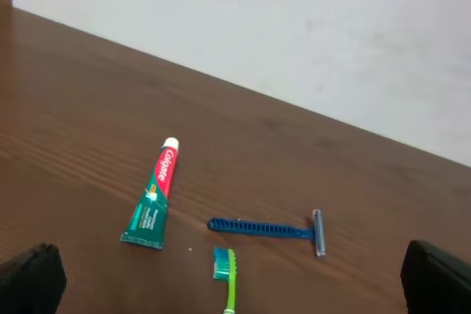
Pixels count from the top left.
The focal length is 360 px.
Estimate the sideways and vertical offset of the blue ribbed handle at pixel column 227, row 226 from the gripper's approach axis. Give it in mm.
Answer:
3 millimeters to the right, 152 millimeters down.
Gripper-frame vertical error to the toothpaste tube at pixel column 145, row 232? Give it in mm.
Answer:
132 millimeters down.
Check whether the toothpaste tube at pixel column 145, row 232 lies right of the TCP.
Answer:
No.
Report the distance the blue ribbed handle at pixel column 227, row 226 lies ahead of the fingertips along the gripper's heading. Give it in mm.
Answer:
Around 191 millimeters.
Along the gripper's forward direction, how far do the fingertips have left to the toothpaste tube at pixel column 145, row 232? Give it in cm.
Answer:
Around 15.9 centimeters.
